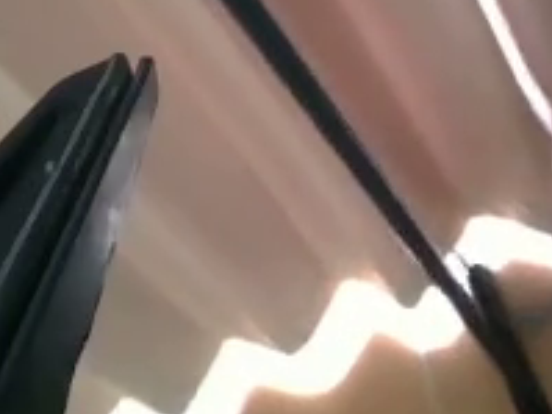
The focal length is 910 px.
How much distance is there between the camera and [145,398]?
1.20 m

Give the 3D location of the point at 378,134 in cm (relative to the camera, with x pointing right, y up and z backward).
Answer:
(11.4, 8.0, -97.8)

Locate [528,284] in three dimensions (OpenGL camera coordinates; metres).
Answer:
(0.319, -0.098, -1.116)

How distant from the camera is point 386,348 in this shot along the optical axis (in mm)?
1195

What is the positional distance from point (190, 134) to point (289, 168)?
5.01 inches

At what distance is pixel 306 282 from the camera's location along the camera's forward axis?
116.5 cm

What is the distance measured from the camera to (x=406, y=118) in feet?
3.24

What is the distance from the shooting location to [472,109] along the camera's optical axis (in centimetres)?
95.8

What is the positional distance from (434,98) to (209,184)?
25.7 cm

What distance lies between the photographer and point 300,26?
0.85m

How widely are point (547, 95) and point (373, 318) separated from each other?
0.42 metres

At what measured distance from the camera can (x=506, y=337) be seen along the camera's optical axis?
3.598ft

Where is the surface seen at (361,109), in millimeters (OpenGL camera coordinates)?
(92, 104, -949)

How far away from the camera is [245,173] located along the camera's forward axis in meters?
0.98

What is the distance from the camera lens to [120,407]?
1.22 meters
